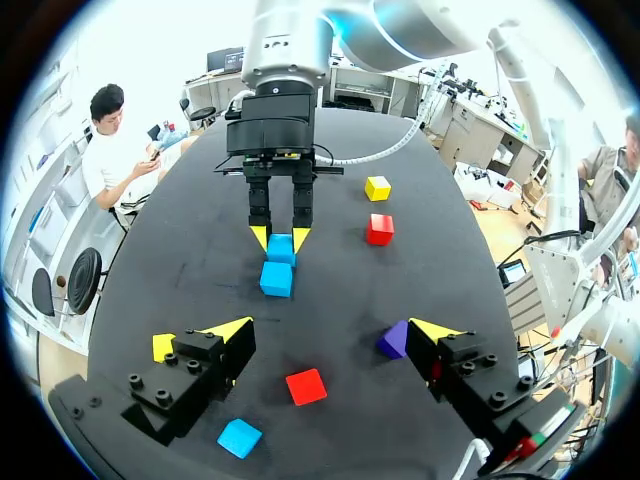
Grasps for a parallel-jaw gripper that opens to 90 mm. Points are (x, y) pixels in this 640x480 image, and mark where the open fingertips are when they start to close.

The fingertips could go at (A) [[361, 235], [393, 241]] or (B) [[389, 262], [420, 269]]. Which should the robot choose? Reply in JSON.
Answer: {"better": "A", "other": "misses"}

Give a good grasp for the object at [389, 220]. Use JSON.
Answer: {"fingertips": [[359, 231], [394, 235]]}

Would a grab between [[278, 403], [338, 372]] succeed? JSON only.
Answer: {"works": true}

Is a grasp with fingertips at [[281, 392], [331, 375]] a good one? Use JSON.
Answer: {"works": true}

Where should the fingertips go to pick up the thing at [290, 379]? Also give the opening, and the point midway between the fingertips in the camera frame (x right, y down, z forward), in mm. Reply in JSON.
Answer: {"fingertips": [[282, 393], [331, 377]], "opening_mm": 52, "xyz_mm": [-23, 140, 174]}

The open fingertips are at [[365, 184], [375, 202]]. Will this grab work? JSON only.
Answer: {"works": true}

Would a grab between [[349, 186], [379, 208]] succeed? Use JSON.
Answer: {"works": false, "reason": "slips"}

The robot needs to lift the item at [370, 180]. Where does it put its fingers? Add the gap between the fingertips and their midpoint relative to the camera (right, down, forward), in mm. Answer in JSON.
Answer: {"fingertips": [[357, 187], [395, 198]], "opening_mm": 67, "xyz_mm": [78, -88, 344]}

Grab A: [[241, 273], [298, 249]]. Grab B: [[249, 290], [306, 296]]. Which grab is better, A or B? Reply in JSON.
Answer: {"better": "B", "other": "slips"}

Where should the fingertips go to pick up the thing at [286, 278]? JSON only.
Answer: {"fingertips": [[257, 281], [301, 285]]}

